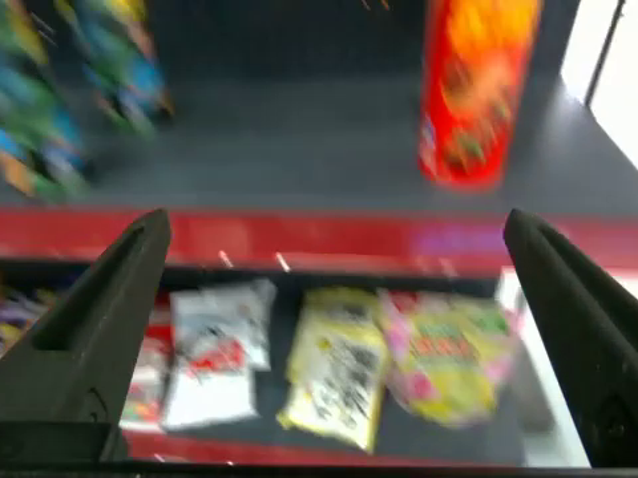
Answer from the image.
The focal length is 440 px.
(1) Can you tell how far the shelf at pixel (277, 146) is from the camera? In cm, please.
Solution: Roughly 41.9 cm.
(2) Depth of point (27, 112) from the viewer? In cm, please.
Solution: Roughly 32.5 cm.
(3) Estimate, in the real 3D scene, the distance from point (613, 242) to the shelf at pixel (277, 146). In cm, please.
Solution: Roughly 28.2 cm.
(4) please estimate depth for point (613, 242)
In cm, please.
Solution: Roughly 30.9 cm.
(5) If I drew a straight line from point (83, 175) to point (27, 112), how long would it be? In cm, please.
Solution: Roughly 6.8 cm.
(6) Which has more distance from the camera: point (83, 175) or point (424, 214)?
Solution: Point (83, 175).
